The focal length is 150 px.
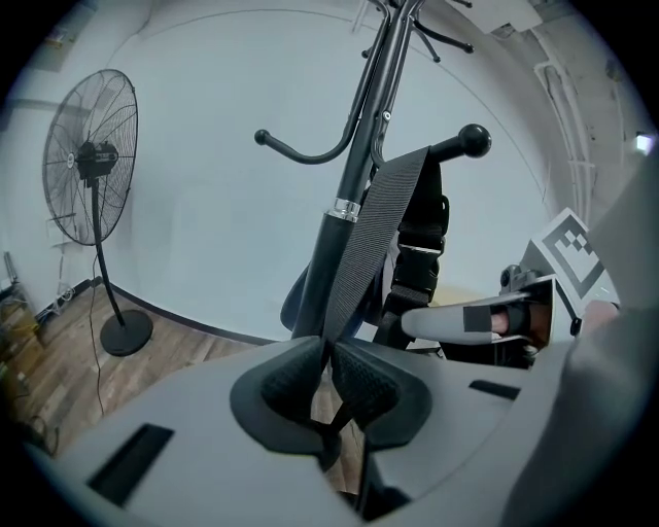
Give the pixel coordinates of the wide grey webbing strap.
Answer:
[376, 238]

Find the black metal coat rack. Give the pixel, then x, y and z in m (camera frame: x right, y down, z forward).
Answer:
(354, 166), at (0.029, -0.111, 0.162)

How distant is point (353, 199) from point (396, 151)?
2.572ft

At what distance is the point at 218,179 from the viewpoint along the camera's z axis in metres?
0.605

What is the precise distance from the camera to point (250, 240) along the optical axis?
0.735 meters

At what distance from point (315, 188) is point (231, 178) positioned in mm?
409

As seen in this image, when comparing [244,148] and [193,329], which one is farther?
[193,329]

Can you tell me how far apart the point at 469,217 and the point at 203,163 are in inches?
64.90

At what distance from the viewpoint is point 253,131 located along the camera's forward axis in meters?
0.551

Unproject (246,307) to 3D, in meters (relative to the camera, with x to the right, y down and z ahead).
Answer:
(-0.513, 0.280, 0.879)

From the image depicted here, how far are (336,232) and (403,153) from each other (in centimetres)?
83.4

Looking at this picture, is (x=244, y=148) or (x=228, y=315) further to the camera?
(x=228, y=315)

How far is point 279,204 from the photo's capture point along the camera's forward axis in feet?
2.276

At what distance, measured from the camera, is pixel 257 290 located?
847 millimetres

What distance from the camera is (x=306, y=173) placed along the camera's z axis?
65.9 cm

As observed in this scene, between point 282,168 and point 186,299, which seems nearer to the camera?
point 282,168

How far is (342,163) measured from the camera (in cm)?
66.3

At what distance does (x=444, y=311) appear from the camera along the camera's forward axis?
0.103 m

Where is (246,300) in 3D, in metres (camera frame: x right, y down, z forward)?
(-0.499, 0.229, 0.861)
